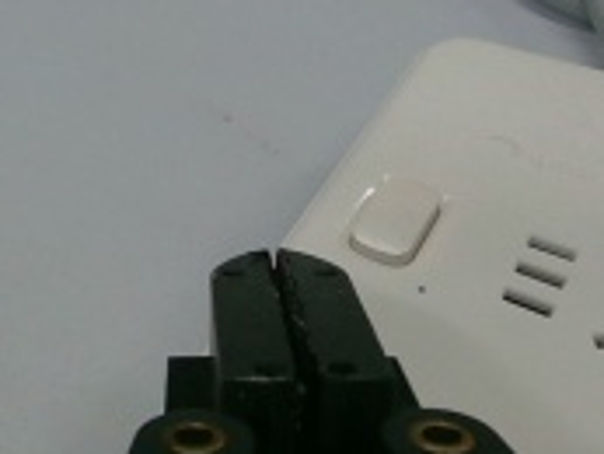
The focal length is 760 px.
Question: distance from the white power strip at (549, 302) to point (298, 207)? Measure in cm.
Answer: 6.8cm

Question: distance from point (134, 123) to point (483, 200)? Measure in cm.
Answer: 9.8cm

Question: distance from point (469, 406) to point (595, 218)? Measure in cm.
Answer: 4.6cm

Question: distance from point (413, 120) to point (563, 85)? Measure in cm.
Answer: 3.2cm

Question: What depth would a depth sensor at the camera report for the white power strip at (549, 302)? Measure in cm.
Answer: 12.5cm

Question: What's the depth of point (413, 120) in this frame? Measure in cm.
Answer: 15.5cm

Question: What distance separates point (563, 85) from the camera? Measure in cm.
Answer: 16.2cm

